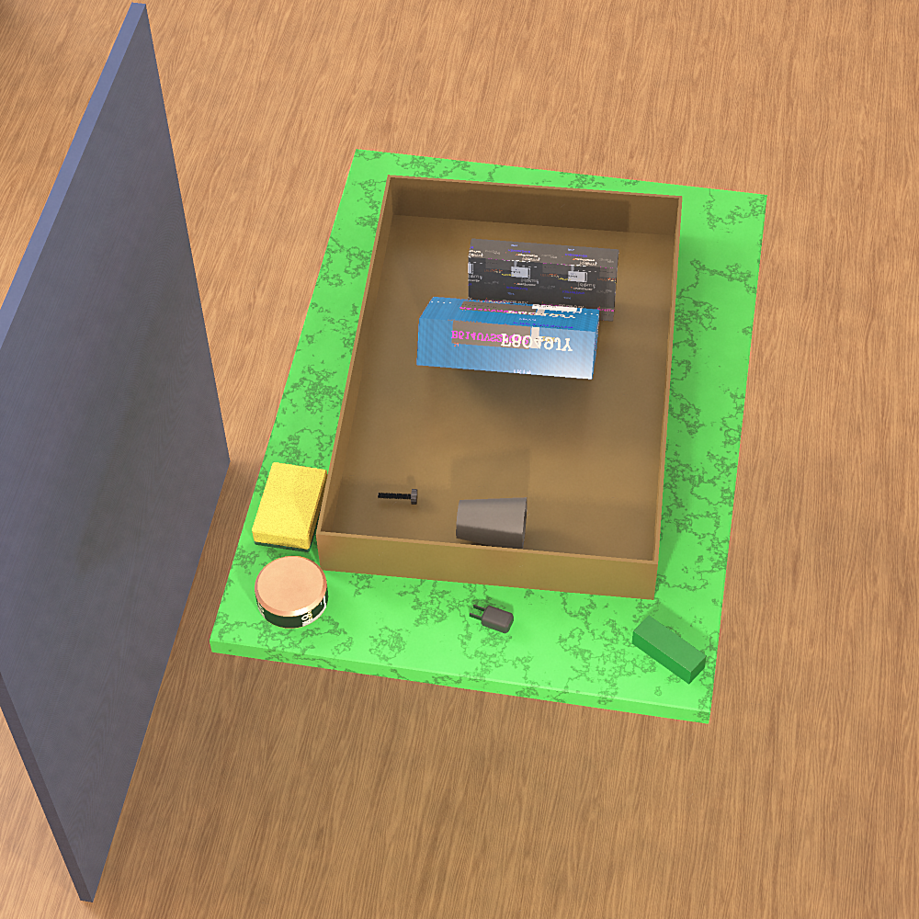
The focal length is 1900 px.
Input: Could you work out the distance between the plug at (x=494, y=618) and the cup at (x=493, y=521)? Reply in plain English.
Output: Approximately 12 cm.
Input: camera to the bolt at (x=401, y=496) distance pls
Reply in plain English.
Output: That's 234 cm.
Input: Less than 200 cm between the lens and the spot at (x=412, y=427)? (Y/N)
Output: N
Input: What's the z-distance of the cup at (x=493, y=521) from the camera? Reply in plain English.
Output: It's about 225 cm away.
Input: What's the as-the-crow-flies distance from the bolt at (x=401, y=496) to the box at (x=508, y=337)? Reply in plain English.
Output: Around 24 cm, point to point.
Input: From the camera's point of view, is the box at (x=508, y=337) more than 400 cm away? (Y/N)
Output: N
